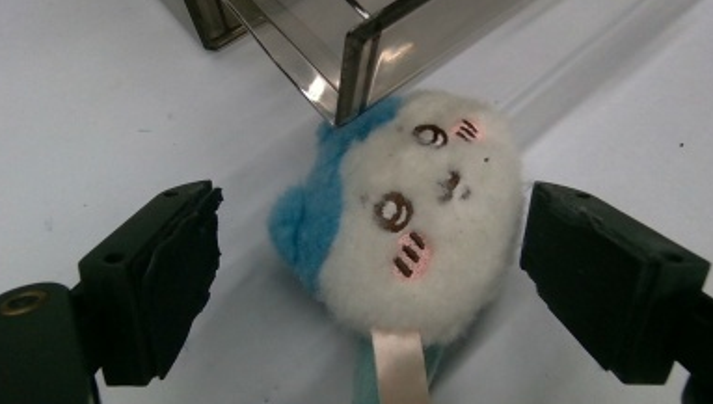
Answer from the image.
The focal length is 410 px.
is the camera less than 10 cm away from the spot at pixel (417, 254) yes
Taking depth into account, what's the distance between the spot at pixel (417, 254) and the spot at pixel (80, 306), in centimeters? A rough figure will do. 6 cm or so.
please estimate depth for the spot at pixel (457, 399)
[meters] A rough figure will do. 0.10 m from the camera.
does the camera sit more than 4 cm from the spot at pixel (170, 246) yes
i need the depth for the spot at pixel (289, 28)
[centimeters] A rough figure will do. The depth is 10 cm.
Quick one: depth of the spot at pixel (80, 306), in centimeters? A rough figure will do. 6 cm, roughly.
